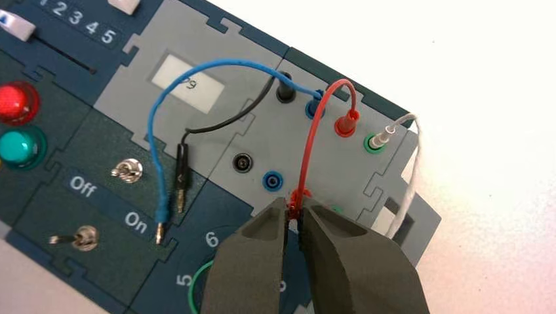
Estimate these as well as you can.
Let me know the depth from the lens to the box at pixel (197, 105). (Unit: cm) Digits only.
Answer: 19.6
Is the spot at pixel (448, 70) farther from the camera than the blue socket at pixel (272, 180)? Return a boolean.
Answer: true
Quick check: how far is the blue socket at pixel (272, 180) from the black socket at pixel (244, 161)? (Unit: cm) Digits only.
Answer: 2.2
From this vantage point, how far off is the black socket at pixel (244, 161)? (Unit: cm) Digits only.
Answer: 18.8
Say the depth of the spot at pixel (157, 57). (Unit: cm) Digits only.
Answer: 20.0
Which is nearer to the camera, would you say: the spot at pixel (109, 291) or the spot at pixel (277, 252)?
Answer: spot at pixel (277, 252)
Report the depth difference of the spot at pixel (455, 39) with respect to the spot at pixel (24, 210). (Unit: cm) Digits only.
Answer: 9.0
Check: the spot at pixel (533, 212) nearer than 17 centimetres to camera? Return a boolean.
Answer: false
